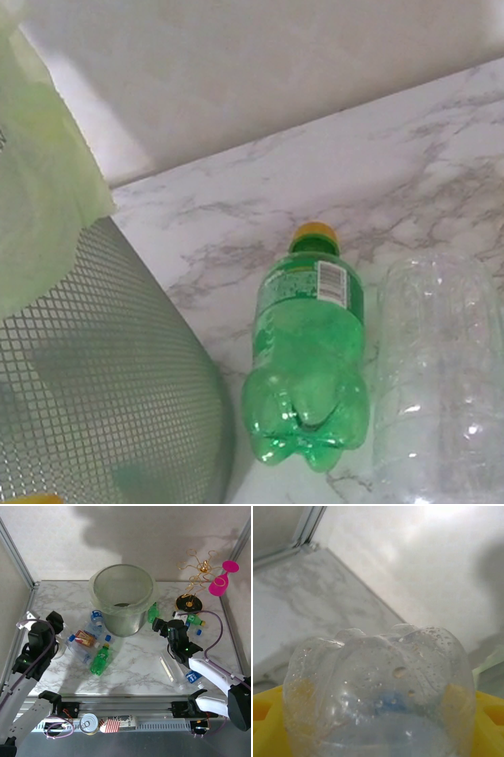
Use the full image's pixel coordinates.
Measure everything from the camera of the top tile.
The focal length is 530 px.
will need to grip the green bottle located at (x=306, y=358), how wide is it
around 58mm

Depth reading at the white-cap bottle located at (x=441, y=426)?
around 220mm

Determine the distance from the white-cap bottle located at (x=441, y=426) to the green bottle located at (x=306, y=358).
around 73mm

